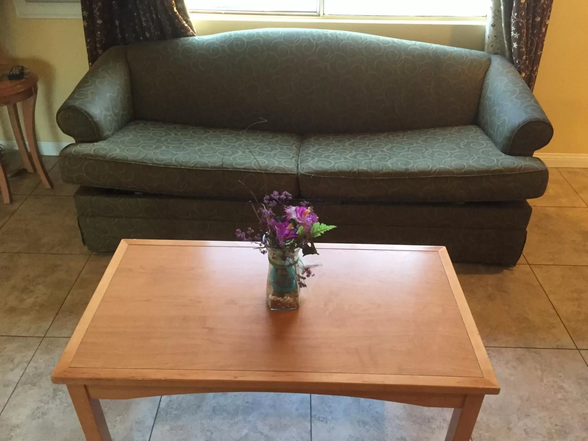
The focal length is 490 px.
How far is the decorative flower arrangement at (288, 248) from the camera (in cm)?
120.3
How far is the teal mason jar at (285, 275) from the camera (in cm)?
128.6
